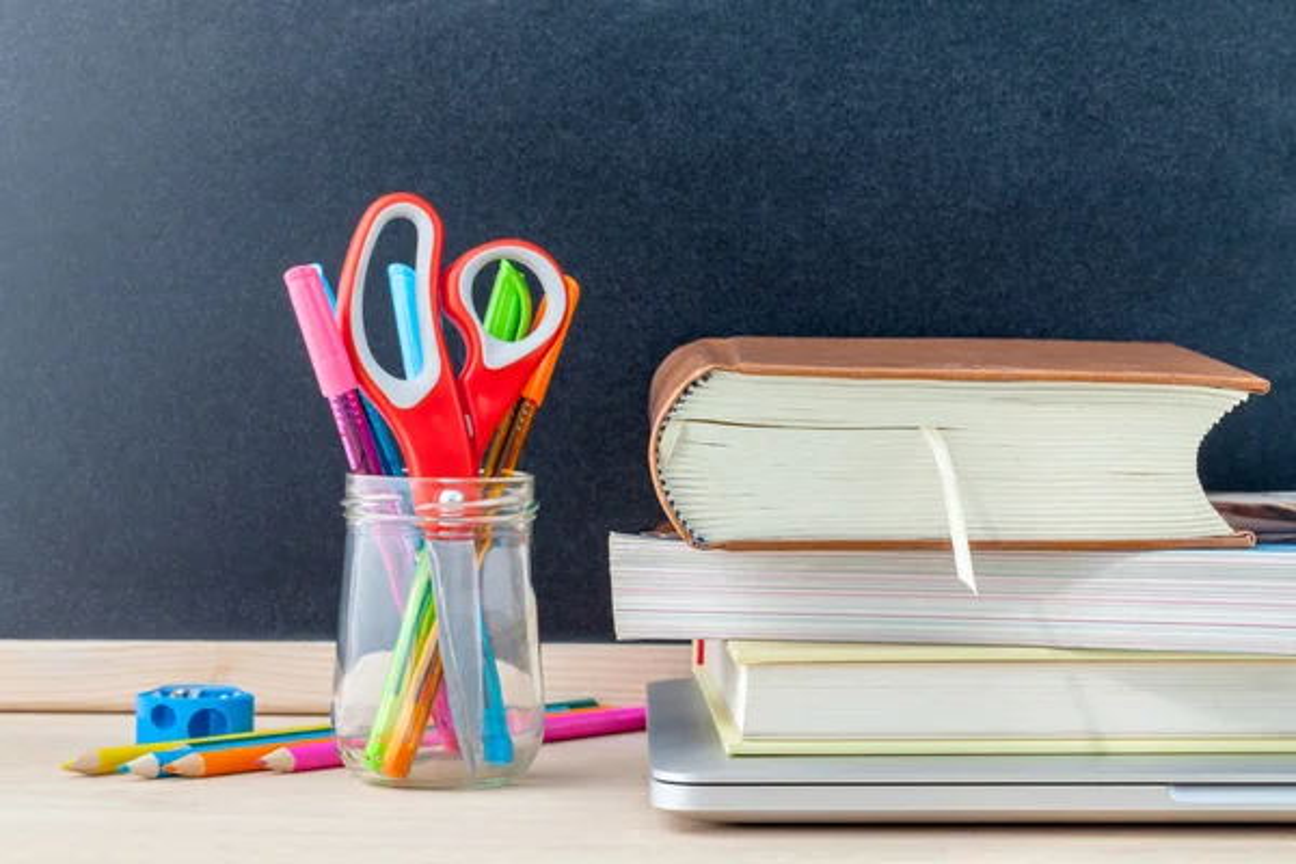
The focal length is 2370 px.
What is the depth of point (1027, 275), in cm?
84.8
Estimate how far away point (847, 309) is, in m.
0.849
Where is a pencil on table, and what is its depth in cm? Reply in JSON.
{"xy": [139, 750], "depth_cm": 73.2}
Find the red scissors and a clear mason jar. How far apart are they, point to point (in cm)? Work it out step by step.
Red scissors: pixel (435, 392), depth ≈ 70.7 cm
Clear mason jar: pixel (437, 633), depth ≈ 70.5 cm
Gap across the image ≈ 7.2 cm
Depth gap = 70.7 - 70.5 = 0.2 cm
Distance = √(gap across the image² + depth gap²) = √(7.2² + 0.2²) = 7.2 cm
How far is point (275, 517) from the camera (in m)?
0.862
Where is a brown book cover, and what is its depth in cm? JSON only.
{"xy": [942, 368], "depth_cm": 67.8}
